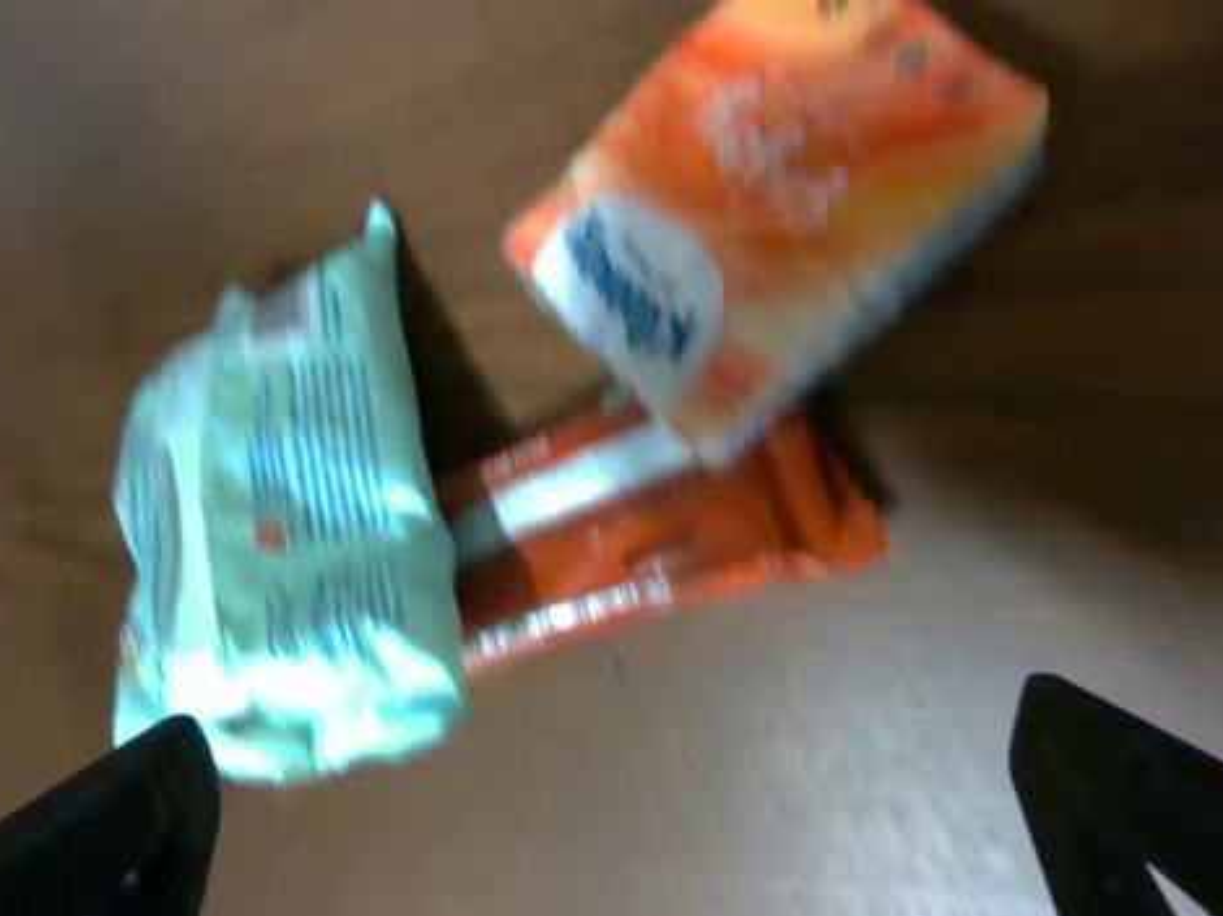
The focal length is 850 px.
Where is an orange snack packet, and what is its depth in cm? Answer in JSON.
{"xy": [810, 154], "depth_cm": 12.6}
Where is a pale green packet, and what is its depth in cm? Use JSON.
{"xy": [295, 615], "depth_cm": 15.2}
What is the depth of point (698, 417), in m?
0.129
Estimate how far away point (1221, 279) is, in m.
0.128
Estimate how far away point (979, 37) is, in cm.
14.3
